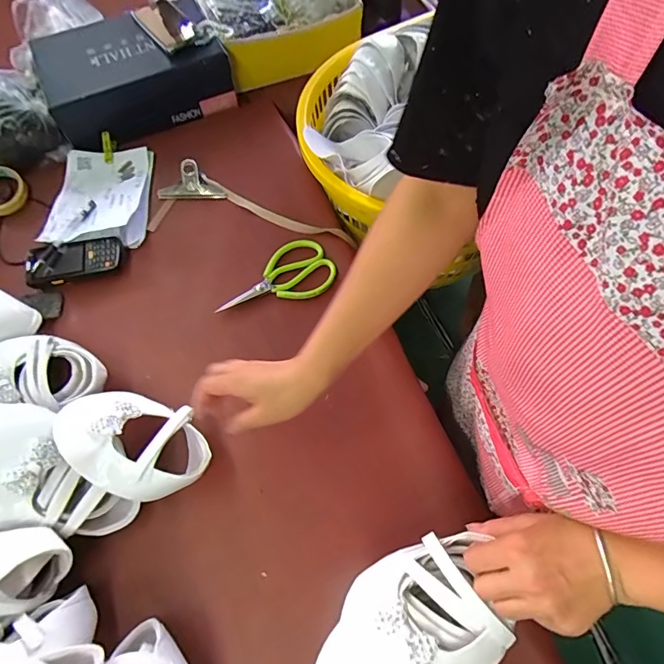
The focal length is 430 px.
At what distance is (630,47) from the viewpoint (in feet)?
0.574

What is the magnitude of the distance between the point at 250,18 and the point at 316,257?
1.724 feet

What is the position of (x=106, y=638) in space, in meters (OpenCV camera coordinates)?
(-0.254, 0.345, 0.489)

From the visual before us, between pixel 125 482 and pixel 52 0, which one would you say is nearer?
pixel 125 482

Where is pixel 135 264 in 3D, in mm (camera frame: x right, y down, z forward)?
(-318, -108, 700)

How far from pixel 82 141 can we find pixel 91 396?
54.7 centimetres

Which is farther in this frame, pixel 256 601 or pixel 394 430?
pixel 394 430

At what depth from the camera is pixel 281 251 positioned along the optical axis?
2.304 ft

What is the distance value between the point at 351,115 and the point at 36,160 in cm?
58.0

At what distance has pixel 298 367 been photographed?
46.3 centimetres

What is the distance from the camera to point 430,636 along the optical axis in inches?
15.07

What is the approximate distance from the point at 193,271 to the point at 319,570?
474 mm

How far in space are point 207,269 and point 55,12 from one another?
0.648 metres

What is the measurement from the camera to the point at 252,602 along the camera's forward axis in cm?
51.1

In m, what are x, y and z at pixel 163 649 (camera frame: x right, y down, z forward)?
(-0.171, 0.324, 0.443)

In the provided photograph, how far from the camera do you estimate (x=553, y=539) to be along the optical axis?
0.352m

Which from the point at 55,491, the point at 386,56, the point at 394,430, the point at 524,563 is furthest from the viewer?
the point at 386,56

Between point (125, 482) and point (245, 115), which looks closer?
point (125, 482)

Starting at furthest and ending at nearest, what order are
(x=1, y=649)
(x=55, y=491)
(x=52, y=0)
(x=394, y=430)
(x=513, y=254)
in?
(x=52, y=0), (x=394, y=430), (x=55, y=491), (x=1, y=649), (x=513, y=254)

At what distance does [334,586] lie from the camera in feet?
1.713

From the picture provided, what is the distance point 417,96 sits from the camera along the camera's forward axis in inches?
11.87

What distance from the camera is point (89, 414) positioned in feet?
1.702

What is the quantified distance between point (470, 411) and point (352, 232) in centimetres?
38.3
